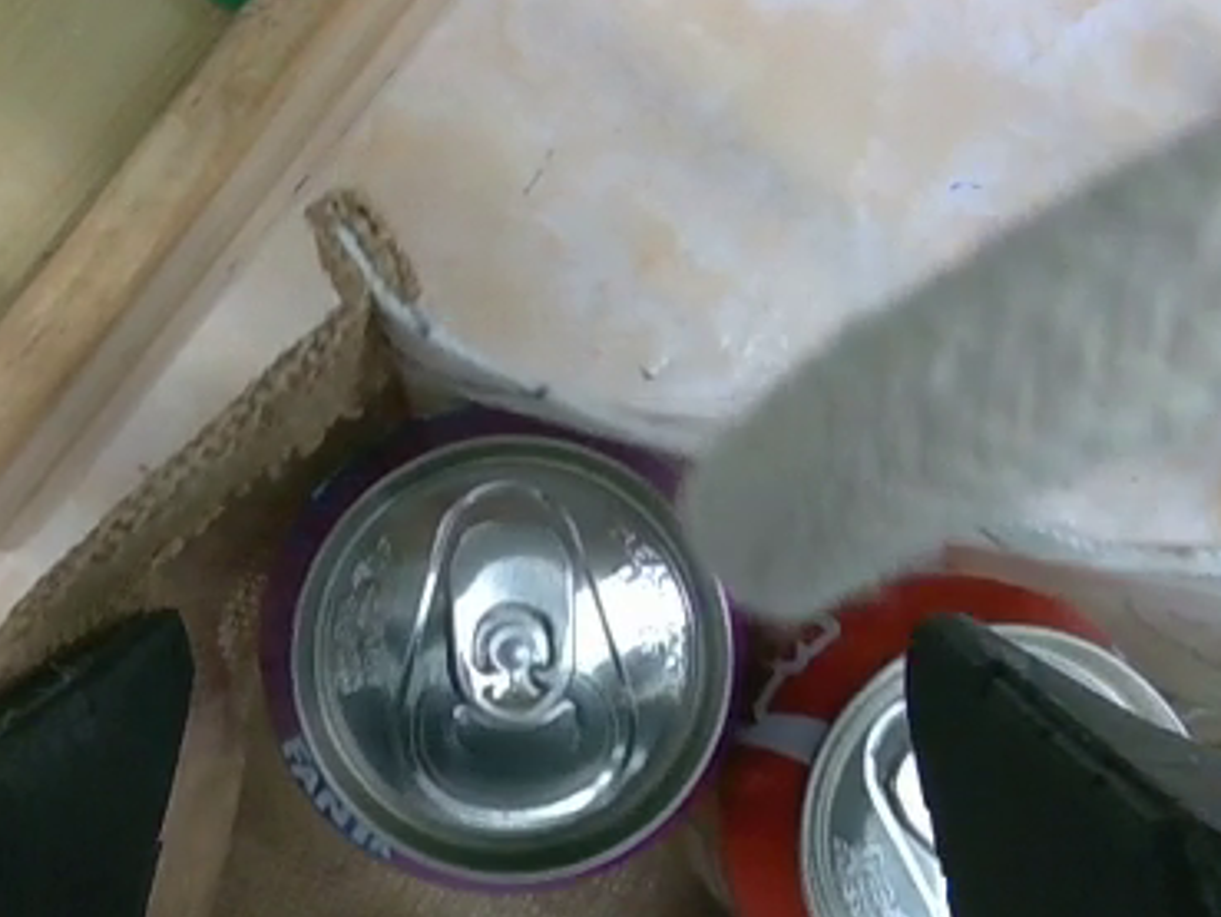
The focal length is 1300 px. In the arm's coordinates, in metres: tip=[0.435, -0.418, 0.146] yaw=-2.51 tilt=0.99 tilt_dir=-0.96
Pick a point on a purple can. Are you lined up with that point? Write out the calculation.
Purple can: at (507, 653)
Going straight down, the gripper lands at: (546, 647)
Gap right in the picture ≈ -0.005 m
Gap up in the picture ≈ 0.000 m
Picture right, in the arm's axes = (cos(yaw), sin(yaw)) = (cos(-2.51), sin(-2.51)) = (-0.807, -0.590)
Picture up, in the arm's axes = (-sin(yaw), cos(yaw)) = (0.590, -0.807)
Move = gap right * picture right + gap up * picture up = -0.005 * (-0.807, -0.590) + 0.000 * (0.590, -0.807) = (0.004, 0.003) m
Target = tip + move = (0.435, -0.418) + (0.004, 0.003) = (0.439, -0.415) m
Length of the move = sqrt(0.004^2 + 0.003^2) = 0.005 m
Lined up (within 0.02 m)? 0.005 < 0.02, so yes
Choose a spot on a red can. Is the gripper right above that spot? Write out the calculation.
Red can: at (868, 859)
Going straight down, the gripper lands at: (546, 647)
Gap right in the picture ≈ 0.041 m
Gap up in the picture ≈ -0.026 m
Picture right, in the arm's axes = (cos(yaw), sin(yaw)) = (cos(-2.51), sin(-2.51)) = (-0.807, -0.590)
Picture up, in the arm's axes = (-sin(yaw), cos(yaw)) = (0.590, -0.807)
Move = gap right * picture right + gap up * picture up = 0.041 * (-0.807, -0.590) + (-0.026) * (0.590, -0.807) = (-0.048, -0.003) m
Target = tip + move = (0.435, -0.418) + (-0.048, -0.003) = (0.387, -0.421) m
Length of the move = sqrt((-0.048)^2 + (-0.003)^2) = 0.048 m
Lined up (within 0.02 m)? 0.048 >= 0.02, so no
